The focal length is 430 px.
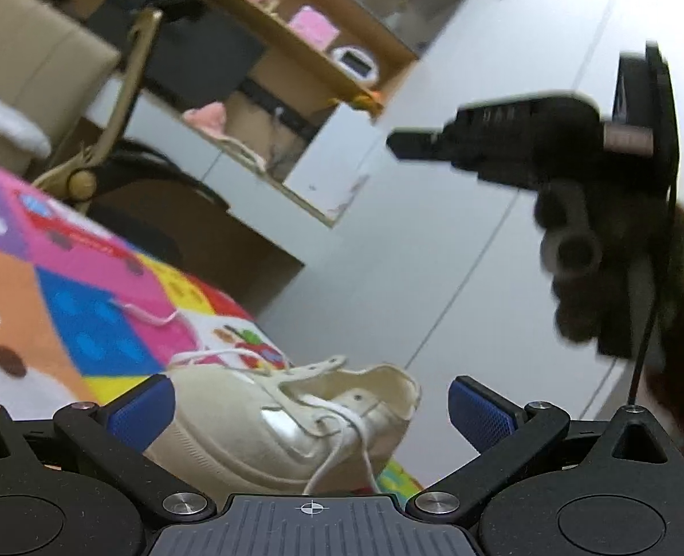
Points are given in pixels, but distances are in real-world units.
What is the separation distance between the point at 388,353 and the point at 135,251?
0.58m

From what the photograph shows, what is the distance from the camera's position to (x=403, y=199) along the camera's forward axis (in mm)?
1195

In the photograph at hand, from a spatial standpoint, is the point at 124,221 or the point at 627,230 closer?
the point at 627,230

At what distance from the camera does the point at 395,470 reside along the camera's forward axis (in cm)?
42.7

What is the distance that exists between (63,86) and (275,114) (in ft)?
3.32

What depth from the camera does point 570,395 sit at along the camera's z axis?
20.88 inches

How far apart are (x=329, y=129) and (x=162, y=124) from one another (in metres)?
0.61

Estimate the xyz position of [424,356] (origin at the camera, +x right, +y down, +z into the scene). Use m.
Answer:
(0.159, 0.150, 0.808)

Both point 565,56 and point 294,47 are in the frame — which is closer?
point 565,56

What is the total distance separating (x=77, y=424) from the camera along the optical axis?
76 mm

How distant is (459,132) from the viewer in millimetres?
240

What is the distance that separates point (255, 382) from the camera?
8.55 inches

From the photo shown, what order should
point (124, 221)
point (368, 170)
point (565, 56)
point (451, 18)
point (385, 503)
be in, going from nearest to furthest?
point (385, 503), point (565, 56), point (124, 221), point (368, 170), point (451, 18)

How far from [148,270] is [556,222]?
0.39 m

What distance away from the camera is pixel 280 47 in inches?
67.31

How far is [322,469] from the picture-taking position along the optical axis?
207 millimetres

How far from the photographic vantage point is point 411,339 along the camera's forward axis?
86.4 centimetres

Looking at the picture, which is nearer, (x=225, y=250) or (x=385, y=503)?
(x=385, y=503)

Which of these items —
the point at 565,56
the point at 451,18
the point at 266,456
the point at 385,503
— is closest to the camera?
the point at 385,503

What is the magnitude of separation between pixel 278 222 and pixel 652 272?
4.229ft

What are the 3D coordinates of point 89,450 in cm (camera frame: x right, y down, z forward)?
(-4.9, 3.4, 6.9)

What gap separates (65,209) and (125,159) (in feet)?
1.00

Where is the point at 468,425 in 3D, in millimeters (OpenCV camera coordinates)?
(40, 46, 124)
